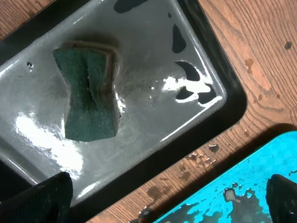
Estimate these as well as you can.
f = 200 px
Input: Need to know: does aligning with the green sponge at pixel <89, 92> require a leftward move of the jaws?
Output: yes
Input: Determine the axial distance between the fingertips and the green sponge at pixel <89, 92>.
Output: The gripper's remaining advance to be level with the green sponge at pixel <89, 92> is 107 millimetres.
